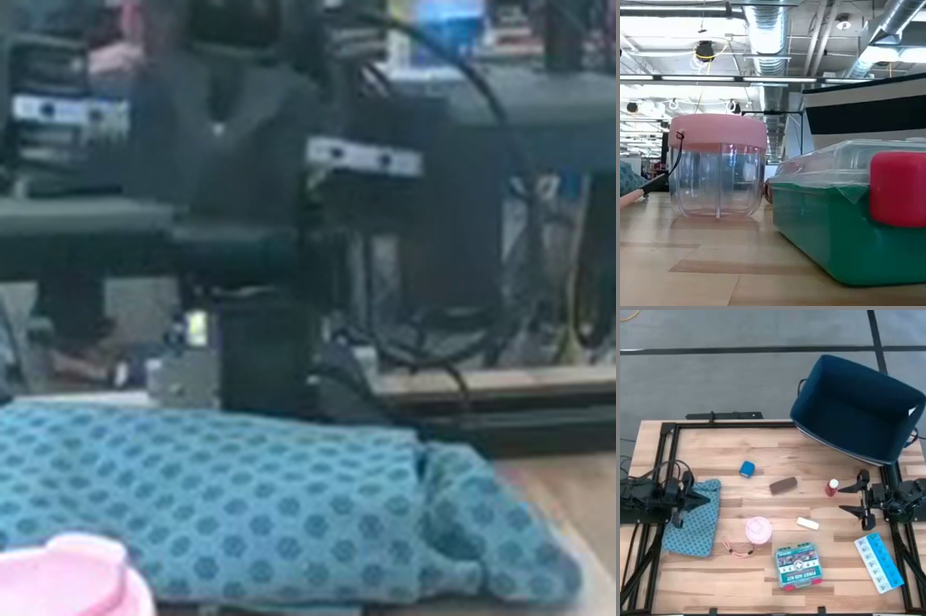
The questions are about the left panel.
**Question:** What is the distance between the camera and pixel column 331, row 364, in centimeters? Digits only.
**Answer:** 76.4

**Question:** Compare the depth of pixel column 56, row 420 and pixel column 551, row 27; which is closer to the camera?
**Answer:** pixel column 56, row 420

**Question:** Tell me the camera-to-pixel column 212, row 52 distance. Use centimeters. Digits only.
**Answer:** 58.1

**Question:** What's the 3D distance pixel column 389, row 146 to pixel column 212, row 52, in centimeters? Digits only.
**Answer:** 8.8

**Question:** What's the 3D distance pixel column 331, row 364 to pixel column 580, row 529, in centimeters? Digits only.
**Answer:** 17.4

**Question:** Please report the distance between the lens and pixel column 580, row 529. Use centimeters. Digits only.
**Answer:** 66.1

